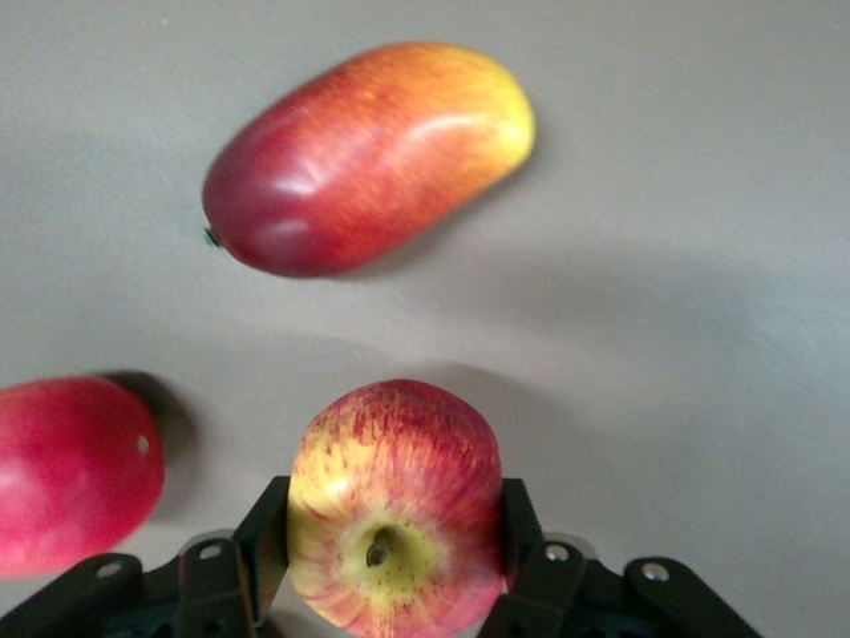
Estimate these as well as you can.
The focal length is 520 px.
What's the end-to-end length of the red-and-yellow mango in cm?
11.5

For my lab report, what is the width of the red-and-yellow mango in cm?
6.2

Quick check: how far is the red-and-yellow mango at x=365, y=152 from the plain pinkish-red round fruit at x=67, y=471 in cm?
15.4

